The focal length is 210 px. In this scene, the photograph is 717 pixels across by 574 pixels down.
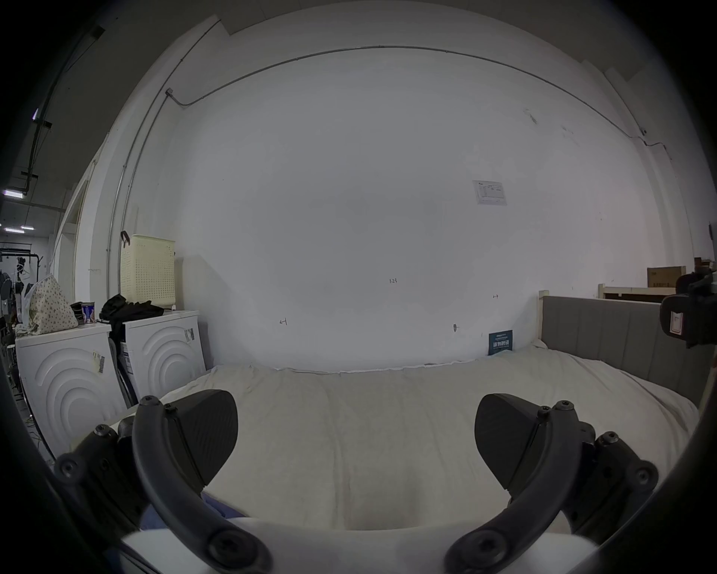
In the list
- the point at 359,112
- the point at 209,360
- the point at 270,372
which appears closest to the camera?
the point at 270,372

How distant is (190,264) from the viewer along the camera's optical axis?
1.257 meters

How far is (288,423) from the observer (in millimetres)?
578

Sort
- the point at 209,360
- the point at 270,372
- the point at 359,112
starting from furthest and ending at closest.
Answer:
1. the point at 209,360
2. the point at 359,112
3. the point at 270,372

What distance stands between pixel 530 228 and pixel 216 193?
7.131ft

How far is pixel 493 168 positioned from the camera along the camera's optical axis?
1.066 m

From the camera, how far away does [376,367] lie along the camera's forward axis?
1.138 meters

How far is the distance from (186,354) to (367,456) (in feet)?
3.893

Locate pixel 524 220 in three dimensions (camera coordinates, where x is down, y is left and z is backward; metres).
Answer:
(-0.437, -1.067, -1.057)

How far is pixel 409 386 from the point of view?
2.707ft

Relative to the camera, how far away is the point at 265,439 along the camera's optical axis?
481 millimetres

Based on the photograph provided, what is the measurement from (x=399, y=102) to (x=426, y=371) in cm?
171.5

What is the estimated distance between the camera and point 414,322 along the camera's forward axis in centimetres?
112.5

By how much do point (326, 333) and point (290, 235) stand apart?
0.600m

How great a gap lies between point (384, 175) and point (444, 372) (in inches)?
43.83

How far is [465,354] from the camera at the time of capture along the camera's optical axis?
3.605 feet

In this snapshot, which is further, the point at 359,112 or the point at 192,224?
the point at 192,224

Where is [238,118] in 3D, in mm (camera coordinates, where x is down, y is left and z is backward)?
(-1409, 1001, -1207)

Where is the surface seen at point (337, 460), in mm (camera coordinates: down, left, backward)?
(430, 54, -415)

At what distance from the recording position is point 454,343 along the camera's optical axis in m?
1.106

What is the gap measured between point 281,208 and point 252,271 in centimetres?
41.9

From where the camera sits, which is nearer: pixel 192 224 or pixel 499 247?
pixel 499 247
